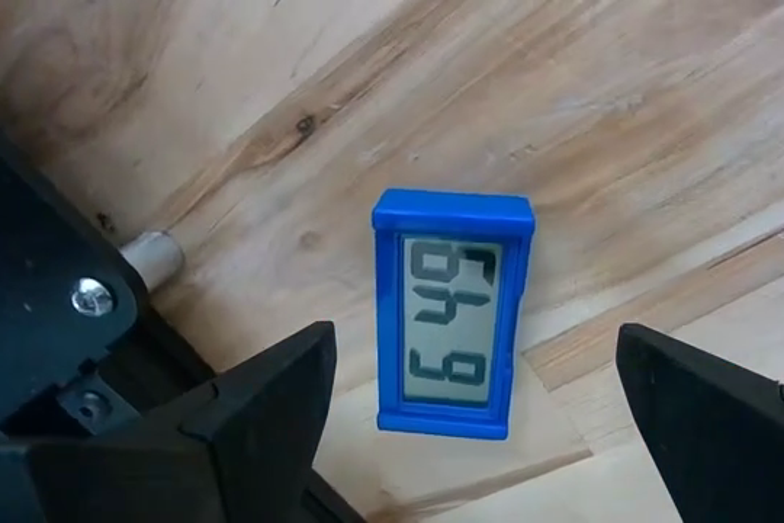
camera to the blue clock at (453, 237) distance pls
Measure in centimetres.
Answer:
The blue clock at (453, 237) appears at a camera distance of 10.2 cm.
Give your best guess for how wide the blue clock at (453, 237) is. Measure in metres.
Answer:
The blue clock at (453, 237) measures 0.033 m across.
